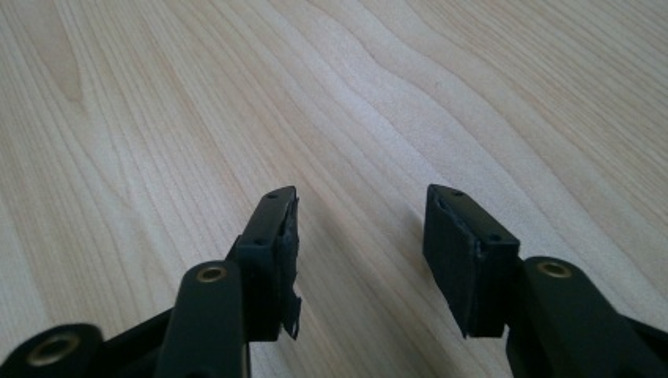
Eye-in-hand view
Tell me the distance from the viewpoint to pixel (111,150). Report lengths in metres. ~0.129 m
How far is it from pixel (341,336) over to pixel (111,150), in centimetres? ~10.8 cm
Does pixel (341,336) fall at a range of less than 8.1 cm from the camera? no
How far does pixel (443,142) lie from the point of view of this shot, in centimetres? ~12.2 cm
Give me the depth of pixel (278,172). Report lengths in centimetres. ~12.2 cm
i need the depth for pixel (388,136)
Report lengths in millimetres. ~124 mm
